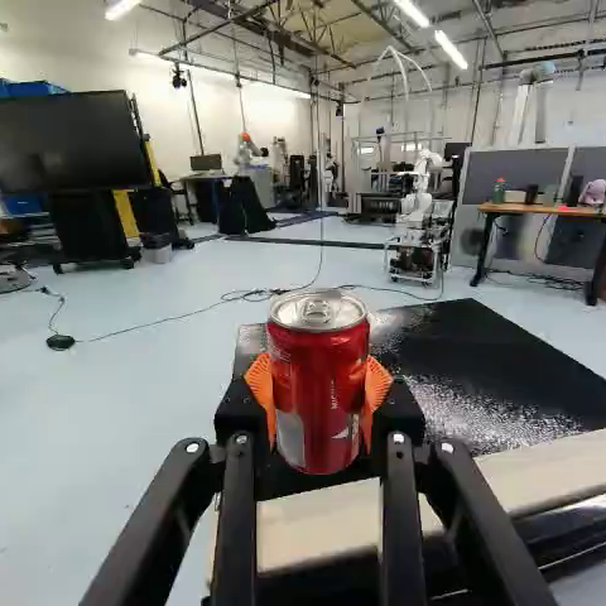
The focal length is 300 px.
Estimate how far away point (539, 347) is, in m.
0.45
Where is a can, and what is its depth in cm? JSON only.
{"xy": [308, 400], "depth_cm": 17.6}
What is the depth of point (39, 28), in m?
4.07
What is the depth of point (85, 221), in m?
3.44
